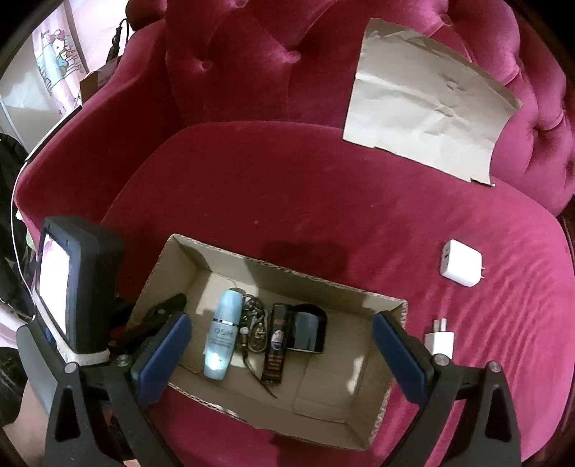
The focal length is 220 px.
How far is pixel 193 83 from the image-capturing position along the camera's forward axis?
1.142ft

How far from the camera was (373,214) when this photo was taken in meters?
0.259

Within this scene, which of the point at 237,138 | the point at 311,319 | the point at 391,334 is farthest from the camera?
the point at 237,138

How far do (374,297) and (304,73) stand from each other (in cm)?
37.5

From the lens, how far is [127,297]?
230 millimetres

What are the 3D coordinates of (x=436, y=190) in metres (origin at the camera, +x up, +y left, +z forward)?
(0.088, -0.231, 0.269)

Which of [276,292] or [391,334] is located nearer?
[391,334]

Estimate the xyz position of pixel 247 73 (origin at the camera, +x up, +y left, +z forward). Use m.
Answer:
(0.333, 0.071, 0.319)

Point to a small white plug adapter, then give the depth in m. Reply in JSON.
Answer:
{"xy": [440, 340], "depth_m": 0.166}

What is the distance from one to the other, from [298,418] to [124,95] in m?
0.565

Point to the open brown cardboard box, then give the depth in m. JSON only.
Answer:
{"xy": [323, 283], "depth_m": 0.160}

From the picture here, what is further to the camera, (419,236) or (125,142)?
(125,142)

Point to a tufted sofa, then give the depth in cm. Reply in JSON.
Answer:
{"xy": [287, 200], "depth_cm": 27.9}

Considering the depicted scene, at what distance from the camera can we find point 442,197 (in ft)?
0.863

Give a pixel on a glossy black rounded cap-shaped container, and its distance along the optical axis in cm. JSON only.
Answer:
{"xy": [308, 332], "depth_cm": 17.4}

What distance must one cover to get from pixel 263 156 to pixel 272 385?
1.017 feet

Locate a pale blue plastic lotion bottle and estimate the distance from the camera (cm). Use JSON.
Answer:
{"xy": [222, 340], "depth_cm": 18.4}

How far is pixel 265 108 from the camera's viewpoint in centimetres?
37.3

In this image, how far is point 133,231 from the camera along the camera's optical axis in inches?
11.06

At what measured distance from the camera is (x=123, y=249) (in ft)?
0.306

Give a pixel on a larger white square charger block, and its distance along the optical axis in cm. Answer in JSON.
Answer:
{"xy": [459, 264], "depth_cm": 19.3}

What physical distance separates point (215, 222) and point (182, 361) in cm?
17.4

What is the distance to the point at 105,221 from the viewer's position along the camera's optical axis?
0.988 feet
